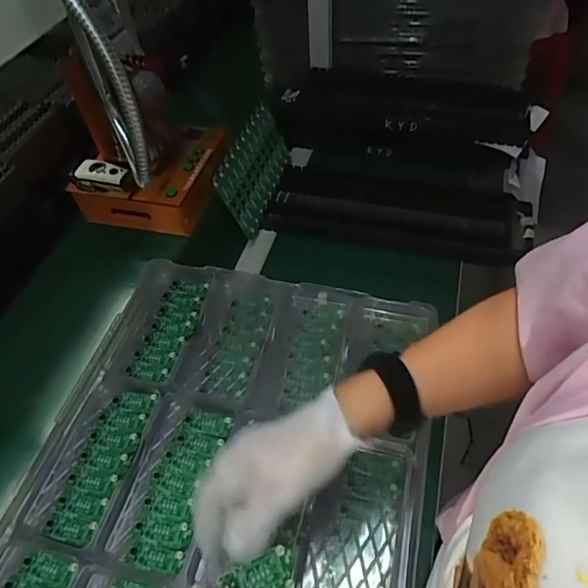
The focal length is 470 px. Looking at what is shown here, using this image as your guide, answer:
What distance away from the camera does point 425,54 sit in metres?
0.99

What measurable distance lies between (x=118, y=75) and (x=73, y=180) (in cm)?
54.7

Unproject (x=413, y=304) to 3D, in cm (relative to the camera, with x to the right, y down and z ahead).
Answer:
(15.0, 1.3, 58.9)

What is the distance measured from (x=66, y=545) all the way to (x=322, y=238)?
0.54 m

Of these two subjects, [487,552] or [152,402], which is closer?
[487,552]

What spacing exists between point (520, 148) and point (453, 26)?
311 millimetres

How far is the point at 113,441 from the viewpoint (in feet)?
1.72

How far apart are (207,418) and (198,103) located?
3.922 feet

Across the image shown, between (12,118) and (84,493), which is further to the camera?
(12,118)

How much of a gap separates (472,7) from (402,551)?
0.94 meters

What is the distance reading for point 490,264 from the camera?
71.5 cm

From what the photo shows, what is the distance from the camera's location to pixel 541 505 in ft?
0.63

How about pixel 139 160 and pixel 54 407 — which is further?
pixel 54 407

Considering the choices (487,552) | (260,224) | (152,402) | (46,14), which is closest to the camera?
(487,552)

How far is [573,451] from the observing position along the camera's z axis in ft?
0.64

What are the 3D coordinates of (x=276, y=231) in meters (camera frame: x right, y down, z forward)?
(-0.030, -0.104, 0.789)

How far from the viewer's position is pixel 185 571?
16.83 inches

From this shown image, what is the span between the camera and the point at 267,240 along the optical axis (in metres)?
0.80

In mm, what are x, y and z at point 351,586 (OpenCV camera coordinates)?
(53, 267, 429)

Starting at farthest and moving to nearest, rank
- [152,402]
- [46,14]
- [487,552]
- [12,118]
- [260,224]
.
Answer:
[12,118] → [260,224] → [152,402] → [46,14] → [487,552]

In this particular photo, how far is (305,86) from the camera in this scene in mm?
956

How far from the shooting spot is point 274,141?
831mm

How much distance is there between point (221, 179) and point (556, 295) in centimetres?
51.2
